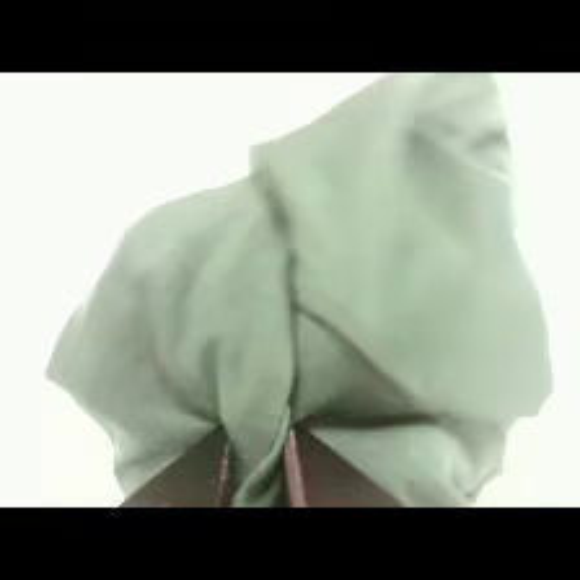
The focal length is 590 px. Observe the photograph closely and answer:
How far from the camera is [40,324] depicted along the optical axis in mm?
419

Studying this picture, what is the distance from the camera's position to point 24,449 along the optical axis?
1.338 ft

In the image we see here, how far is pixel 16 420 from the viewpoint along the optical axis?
1.348 ft

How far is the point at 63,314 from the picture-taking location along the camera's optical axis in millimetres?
419

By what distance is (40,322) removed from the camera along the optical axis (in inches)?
16.50

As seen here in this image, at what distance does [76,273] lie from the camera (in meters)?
0.42

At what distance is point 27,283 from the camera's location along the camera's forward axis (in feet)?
1.40

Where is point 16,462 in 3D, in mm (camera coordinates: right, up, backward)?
(-161, -96, -406)

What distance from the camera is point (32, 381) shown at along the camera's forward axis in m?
0.41

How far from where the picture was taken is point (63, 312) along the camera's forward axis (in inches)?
16.52
